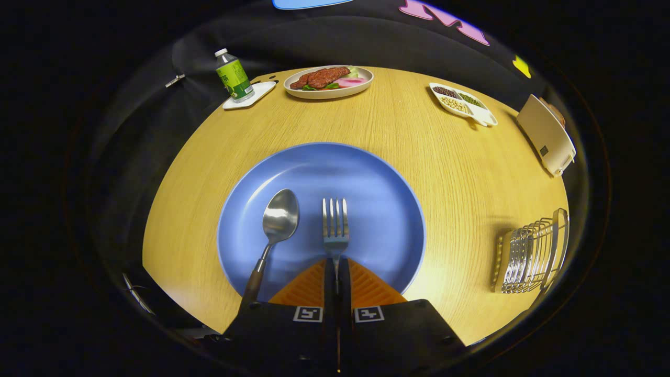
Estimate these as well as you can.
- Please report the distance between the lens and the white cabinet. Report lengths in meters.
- There isn't a white cabinet in this view.
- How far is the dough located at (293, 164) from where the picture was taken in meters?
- The camera can't see the dough from here.
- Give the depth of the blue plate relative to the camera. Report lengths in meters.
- 0.184 meters.
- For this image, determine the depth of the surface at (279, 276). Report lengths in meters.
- 0.148 meters.
